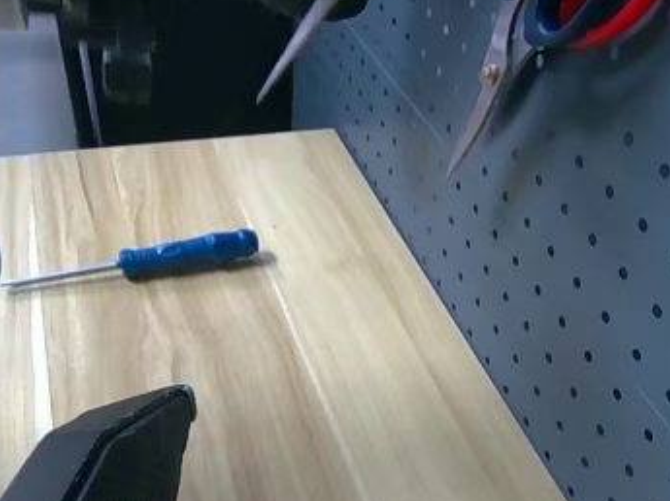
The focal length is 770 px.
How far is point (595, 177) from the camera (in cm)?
32.1
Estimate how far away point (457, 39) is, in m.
0.41
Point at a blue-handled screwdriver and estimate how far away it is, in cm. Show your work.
Pixel: (202, 253)
Edge pixels: (9, 287), (257, 242)
Apparent size = sqrt((257 - 9)^2 + (287 - 242)^2) = 252 px
True size: about 15.0 cm
Depth = focal length * true size / apparent size = 770 * 15.0 / 252 = 45.8 cm
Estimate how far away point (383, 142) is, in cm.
54.6
